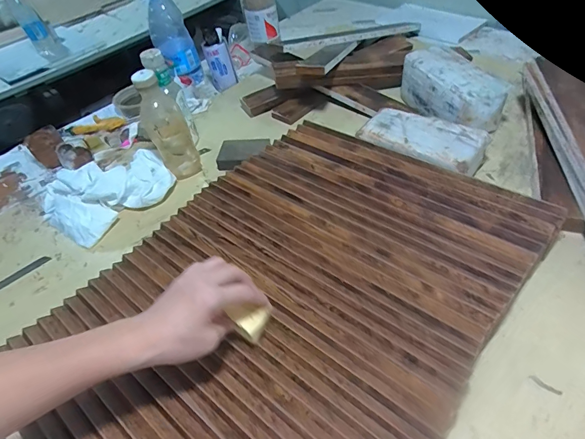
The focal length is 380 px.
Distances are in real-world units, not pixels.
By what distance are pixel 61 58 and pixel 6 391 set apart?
121.9 centimetres

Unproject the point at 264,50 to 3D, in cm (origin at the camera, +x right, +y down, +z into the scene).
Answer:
(-7.4, -44.6, 100.8)

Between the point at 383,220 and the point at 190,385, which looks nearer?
the point at 190,385

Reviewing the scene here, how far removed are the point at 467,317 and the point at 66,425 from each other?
1.472 ft

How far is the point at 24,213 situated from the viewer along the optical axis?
2.462ft

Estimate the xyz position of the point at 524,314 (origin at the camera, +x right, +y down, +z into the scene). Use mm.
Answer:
(297, 122, 488)

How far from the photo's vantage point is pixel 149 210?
2.316 feet

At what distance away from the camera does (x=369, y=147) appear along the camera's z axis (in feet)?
2.25

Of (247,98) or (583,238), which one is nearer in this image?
(583,238)

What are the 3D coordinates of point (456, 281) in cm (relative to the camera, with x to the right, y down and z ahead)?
(20.2, 7.7, 46.8)

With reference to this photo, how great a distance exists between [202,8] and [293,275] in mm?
1375

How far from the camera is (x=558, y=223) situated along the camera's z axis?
1.714ft

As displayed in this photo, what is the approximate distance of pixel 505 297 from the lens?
44.6 cm

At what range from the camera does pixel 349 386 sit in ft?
1.31

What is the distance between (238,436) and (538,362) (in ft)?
1.15

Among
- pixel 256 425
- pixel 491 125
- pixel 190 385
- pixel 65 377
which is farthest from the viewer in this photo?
pixel 491 125

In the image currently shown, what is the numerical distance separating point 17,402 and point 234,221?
1.113ft

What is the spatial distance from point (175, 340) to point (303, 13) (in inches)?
53.75

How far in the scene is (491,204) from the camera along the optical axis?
556mm

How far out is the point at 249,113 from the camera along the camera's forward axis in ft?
2.89

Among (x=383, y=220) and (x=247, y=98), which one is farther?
(x=247, y=98)

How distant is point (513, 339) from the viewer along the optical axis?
467mm

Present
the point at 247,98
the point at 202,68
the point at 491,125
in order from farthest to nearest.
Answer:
1. the point at 202,68
2. the point at 247,98
3. the point at 491,125
